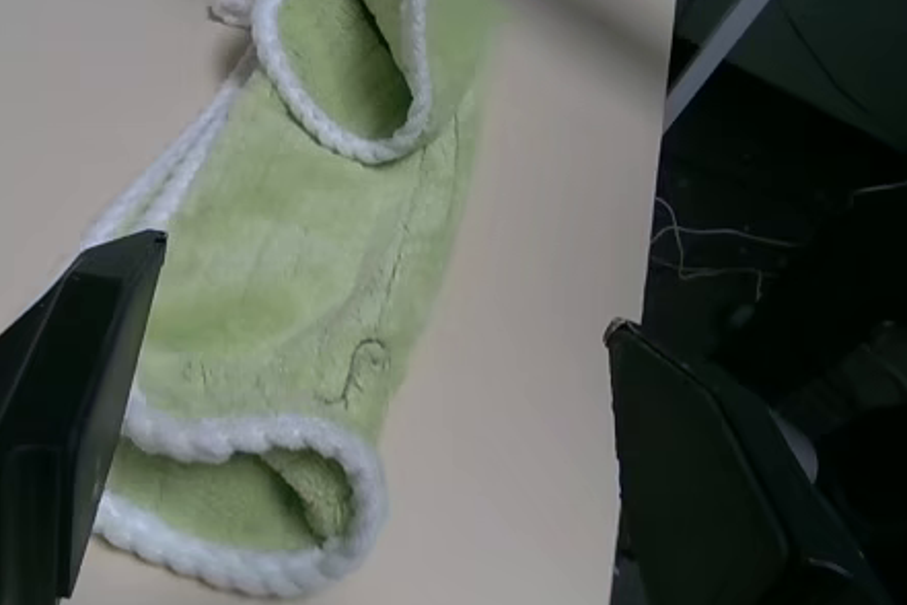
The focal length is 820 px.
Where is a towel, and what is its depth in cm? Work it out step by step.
Position in the image: (309, 196)
Edge pixels: (132, 186), (445, 264)
Apparent size = √((445 − 132)² + (264 − 186)²) = 323 px
True size ≈ 11.1 cm
Distance from the camera = focal length × true size ÷ apparent size = 820 × 11.1 ÷ 323 = 28.2 cm
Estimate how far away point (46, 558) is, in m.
0.082
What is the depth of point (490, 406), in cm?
27.5
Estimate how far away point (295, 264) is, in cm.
26.7
